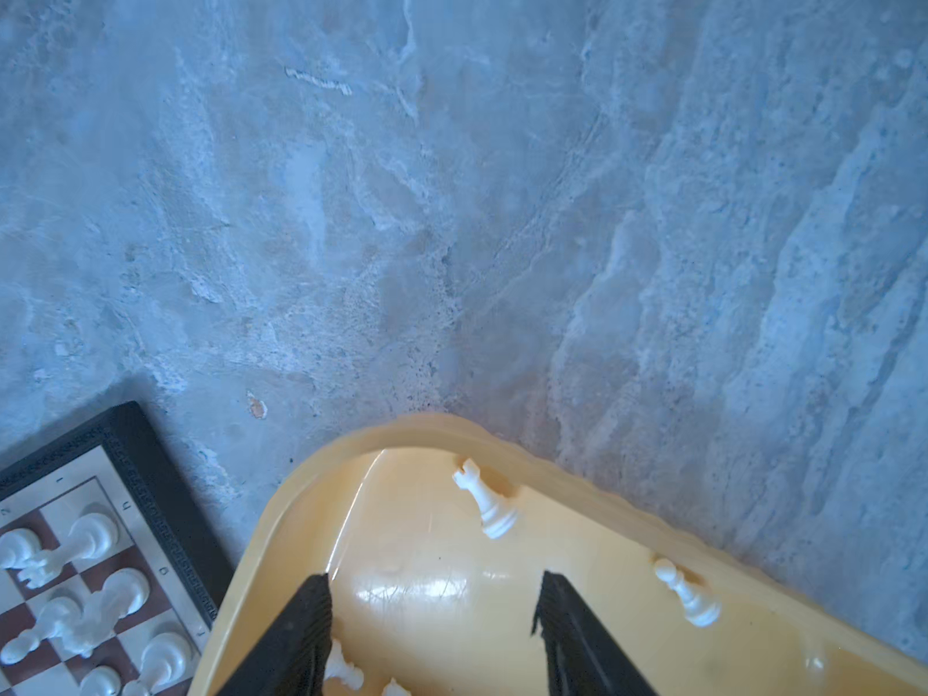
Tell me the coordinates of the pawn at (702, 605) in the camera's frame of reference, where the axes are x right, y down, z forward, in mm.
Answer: (114, 90, 164)
